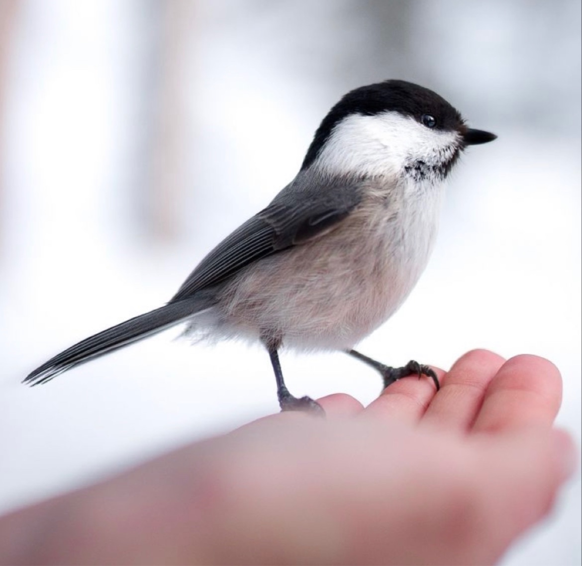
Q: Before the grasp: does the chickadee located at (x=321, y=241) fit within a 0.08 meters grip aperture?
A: Yes
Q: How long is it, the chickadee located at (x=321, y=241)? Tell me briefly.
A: 0.112 meters.
